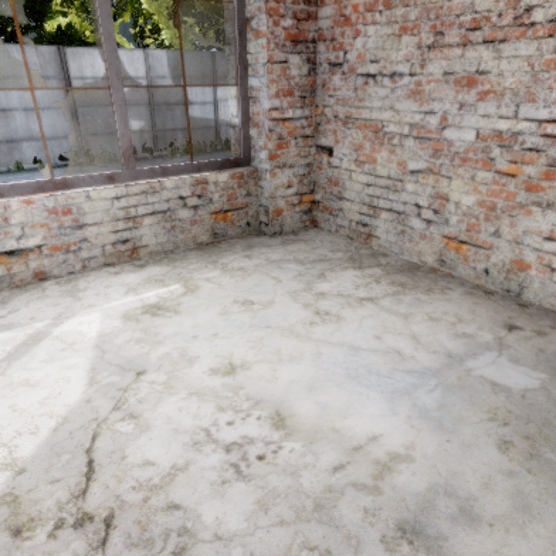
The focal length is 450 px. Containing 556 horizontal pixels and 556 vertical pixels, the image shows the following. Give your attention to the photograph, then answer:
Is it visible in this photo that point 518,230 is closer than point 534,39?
No

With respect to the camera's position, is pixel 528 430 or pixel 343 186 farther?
pixel 343 186

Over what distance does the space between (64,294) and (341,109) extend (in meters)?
3.04

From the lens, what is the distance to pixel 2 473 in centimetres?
192

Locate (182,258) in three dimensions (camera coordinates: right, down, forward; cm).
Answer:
(-91, -16, 439)

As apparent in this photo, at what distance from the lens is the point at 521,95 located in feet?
10.5

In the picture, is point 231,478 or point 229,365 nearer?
point 231,478

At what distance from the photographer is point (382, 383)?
98.1 inches

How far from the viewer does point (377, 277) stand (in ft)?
12.9

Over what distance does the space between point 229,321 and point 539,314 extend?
224cm

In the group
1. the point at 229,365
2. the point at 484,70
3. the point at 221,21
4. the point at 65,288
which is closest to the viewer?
the point at 229,365

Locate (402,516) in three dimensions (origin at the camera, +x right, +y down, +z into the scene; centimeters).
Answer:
(49, 94, 168)

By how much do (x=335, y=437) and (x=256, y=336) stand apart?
3.46 ft

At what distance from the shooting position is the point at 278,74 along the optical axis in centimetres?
447

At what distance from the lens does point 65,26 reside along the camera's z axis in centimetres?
1963

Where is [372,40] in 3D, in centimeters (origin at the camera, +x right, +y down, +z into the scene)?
(81, -201, 410)

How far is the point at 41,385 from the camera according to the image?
8.27 ft

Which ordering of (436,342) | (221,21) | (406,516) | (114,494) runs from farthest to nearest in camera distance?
1. (221,21)
2. (436,342)
3. (114,494)
4. (406,516)

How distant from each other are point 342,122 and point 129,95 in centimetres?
1560

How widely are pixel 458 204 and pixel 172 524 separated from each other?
10.5 feet

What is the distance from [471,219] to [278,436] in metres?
2.53

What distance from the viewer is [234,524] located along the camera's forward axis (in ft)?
5.46

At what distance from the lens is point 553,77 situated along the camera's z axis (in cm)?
303
